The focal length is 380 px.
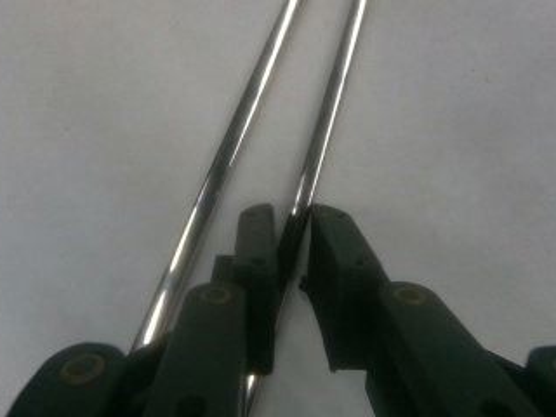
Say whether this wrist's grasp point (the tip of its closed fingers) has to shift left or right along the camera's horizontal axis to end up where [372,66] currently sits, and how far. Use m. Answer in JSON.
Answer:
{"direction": "right", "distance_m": 0.023}

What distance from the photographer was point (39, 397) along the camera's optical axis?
4.7 cm

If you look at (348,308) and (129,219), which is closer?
(348,308)

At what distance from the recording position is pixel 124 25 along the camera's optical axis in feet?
0.336

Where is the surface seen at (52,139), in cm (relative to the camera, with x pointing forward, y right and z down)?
(10.5, -6.5, -2.0)

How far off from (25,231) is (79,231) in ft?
0.054

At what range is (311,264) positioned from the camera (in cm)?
9.1

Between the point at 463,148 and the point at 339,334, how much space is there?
0.069 metres

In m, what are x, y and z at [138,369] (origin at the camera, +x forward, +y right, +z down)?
(0.057, -0.021, 0.025)

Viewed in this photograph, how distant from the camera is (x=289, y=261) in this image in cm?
9.6

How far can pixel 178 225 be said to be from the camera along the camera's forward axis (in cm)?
10.9

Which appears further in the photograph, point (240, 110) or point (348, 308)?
point (240, 110)

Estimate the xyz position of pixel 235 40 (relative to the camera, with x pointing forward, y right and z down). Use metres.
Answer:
(0.104, -0.012, -0.046)

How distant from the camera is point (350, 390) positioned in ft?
0.383

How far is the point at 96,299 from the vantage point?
0.365ft

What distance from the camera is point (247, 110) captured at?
4.18 inches

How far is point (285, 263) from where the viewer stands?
96 mm

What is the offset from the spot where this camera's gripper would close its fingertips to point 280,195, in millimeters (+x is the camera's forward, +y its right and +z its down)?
(-3, -2, -10)

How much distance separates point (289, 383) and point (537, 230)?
86 millimetres

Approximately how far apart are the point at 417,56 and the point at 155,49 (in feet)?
0.239

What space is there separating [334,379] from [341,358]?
5.0 cm

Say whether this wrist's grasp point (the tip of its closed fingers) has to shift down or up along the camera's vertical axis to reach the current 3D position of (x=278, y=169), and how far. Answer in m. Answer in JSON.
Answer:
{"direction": "up", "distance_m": 0.018}

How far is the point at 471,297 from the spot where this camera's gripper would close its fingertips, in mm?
58
